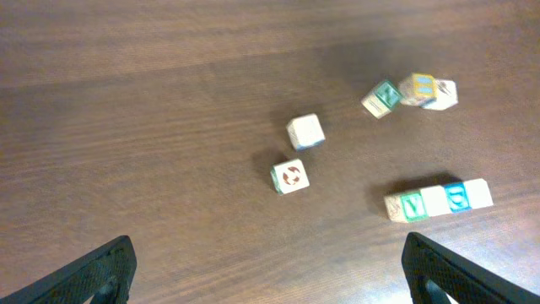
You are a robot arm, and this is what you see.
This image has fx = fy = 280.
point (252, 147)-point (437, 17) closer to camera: point (252, 147)
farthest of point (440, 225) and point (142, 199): point (440, 225)
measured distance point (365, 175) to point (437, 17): 11 inches
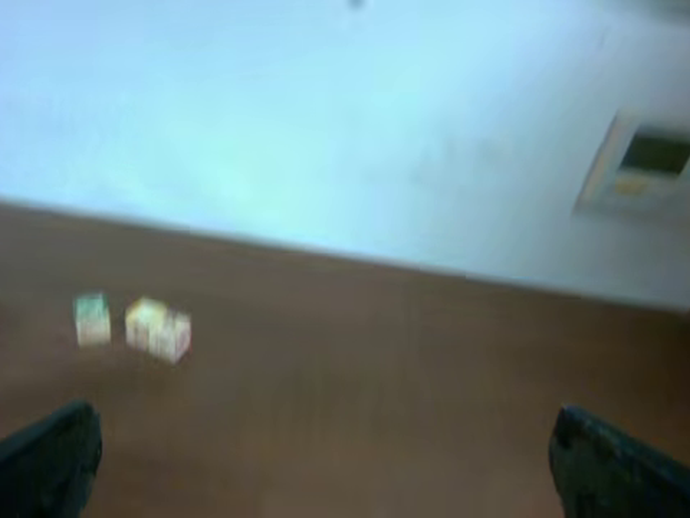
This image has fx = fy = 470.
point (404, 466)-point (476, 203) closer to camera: point (404, 466)
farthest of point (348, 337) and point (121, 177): point (121, 177)
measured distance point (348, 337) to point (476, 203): 10 inches
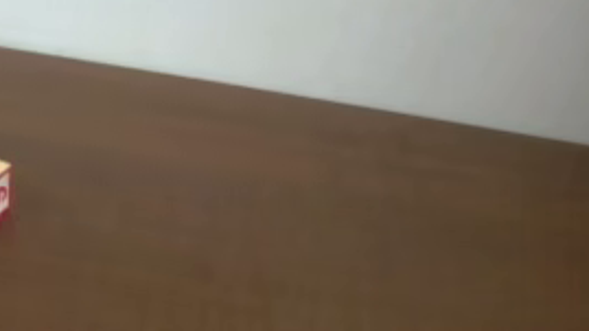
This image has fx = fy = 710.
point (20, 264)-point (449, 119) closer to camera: point (20, 264)
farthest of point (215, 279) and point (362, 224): point (362, 224)
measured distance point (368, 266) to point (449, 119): 10 inches
